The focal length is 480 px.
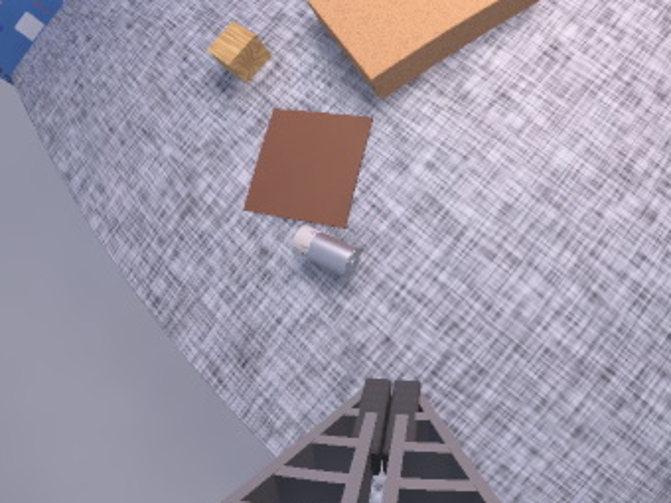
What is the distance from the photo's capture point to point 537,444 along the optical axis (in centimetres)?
31.2

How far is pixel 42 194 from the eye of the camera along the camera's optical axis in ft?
5.585

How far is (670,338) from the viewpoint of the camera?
29.0 cm

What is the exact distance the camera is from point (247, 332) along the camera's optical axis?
0.406 meters

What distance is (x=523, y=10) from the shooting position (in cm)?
37.6

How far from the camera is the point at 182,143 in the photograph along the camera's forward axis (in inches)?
18.53

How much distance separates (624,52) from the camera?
338 mm

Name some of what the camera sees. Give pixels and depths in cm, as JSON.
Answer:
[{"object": "tile", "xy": [308, 166], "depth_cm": 41.2}, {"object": "battery", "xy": [326, 251], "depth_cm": 36.7}, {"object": "cube", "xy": [239, 52], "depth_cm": 42.1}, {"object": "box", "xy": [423, 0], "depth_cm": 36.9}]

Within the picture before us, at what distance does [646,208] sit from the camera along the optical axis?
0.313 metres

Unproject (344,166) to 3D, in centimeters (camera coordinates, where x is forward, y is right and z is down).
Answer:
(40.1, 0.7, -7.2)
